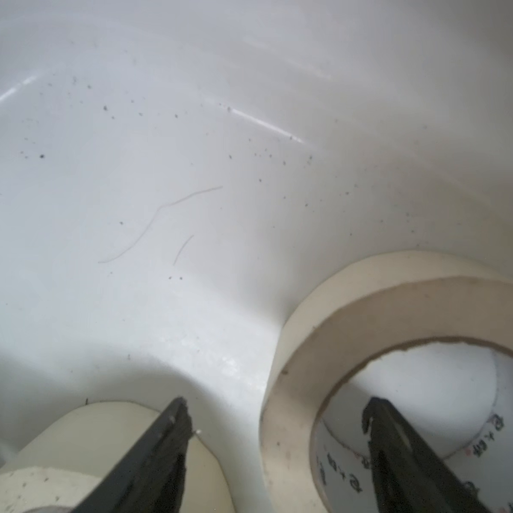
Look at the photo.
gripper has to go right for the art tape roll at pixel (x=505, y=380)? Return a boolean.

true

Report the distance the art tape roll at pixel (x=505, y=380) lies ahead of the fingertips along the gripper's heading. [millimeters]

21

